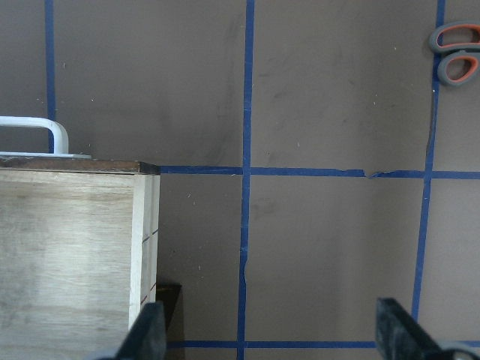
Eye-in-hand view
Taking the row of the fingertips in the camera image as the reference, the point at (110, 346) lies below it.
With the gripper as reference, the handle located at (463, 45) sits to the right.
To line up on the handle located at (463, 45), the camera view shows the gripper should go up.
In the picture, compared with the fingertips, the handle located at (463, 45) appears higher.
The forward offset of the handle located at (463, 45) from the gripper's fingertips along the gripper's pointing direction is 11.5 inches.
